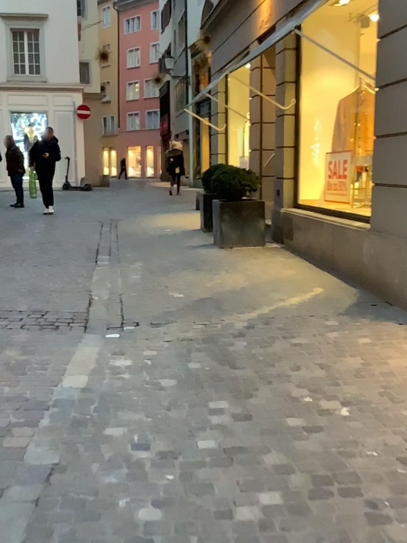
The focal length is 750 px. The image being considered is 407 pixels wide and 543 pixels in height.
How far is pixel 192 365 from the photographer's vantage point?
14.1ft

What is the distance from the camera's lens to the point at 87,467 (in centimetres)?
293

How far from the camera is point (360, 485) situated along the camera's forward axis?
2.76 m

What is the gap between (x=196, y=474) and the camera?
2.87 m

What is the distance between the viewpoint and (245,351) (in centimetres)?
456

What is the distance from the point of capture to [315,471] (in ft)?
9.47

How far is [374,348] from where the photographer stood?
4592 mm

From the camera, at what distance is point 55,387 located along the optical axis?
3911mm
